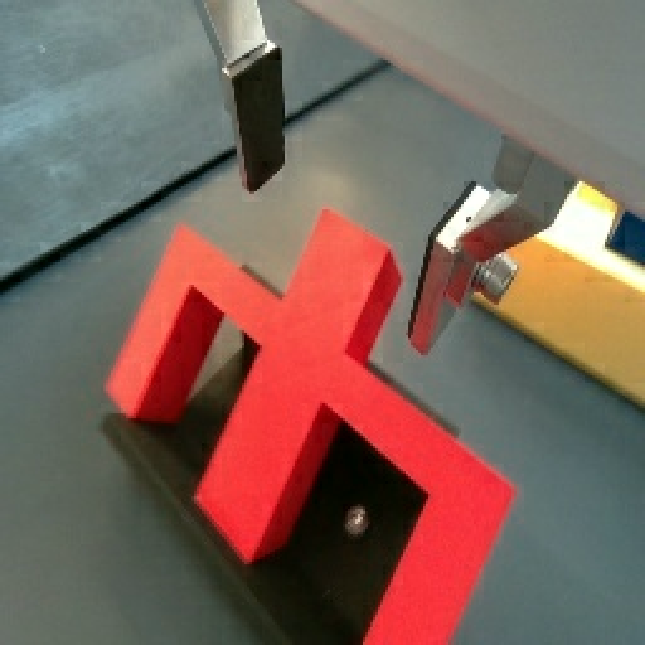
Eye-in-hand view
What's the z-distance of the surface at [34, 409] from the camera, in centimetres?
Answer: I'd estimate 20.9 centimetres.
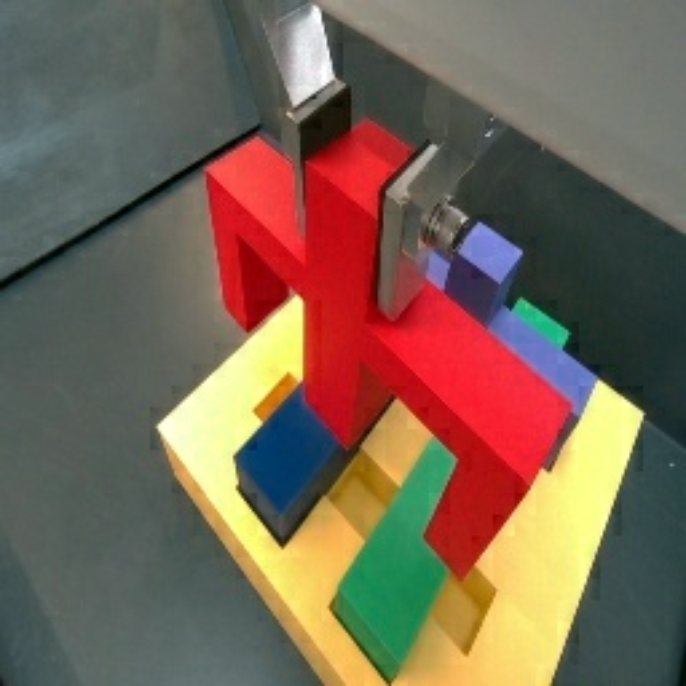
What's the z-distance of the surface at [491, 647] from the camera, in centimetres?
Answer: I'd estimate 20.9 centimetres.
